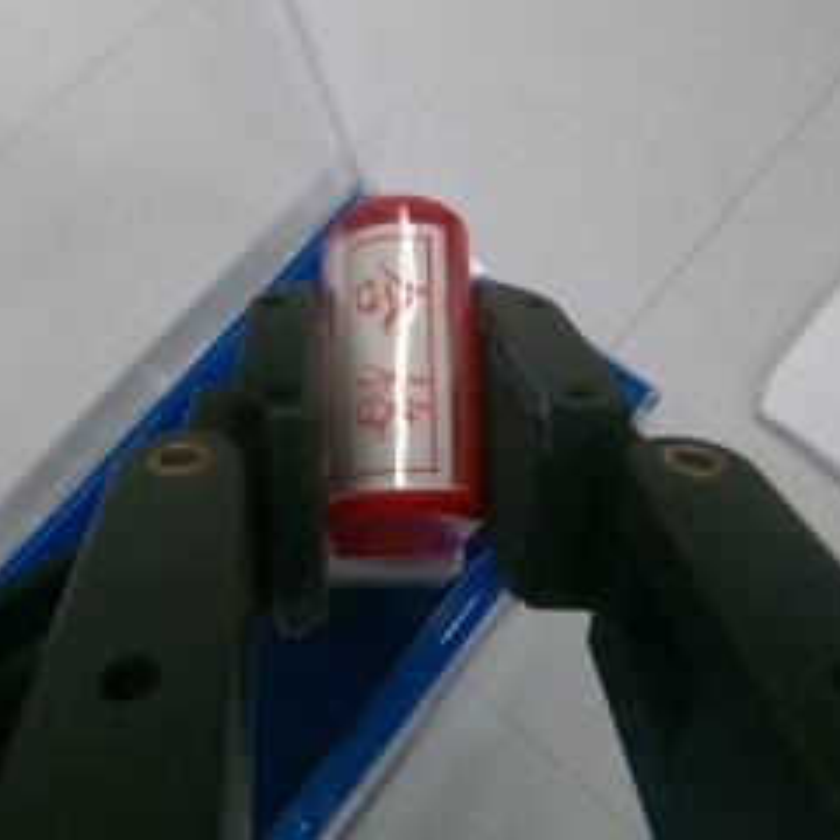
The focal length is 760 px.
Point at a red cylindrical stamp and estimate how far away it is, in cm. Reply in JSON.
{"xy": [397, 271], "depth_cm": 10.4}
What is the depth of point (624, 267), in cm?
19.3
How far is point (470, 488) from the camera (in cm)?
10.1
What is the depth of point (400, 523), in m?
0.101
